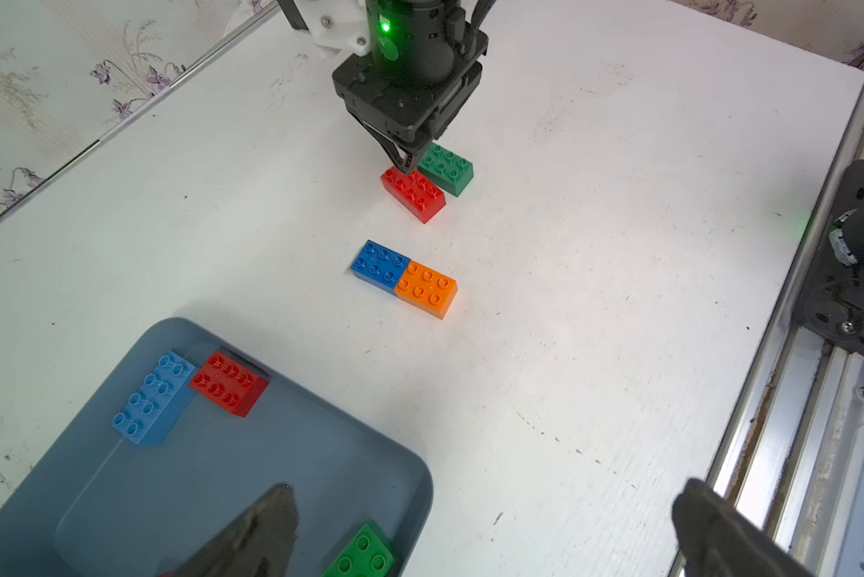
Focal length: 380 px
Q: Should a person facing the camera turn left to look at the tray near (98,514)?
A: No
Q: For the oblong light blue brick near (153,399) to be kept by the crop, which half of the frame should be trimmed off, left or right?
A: Right
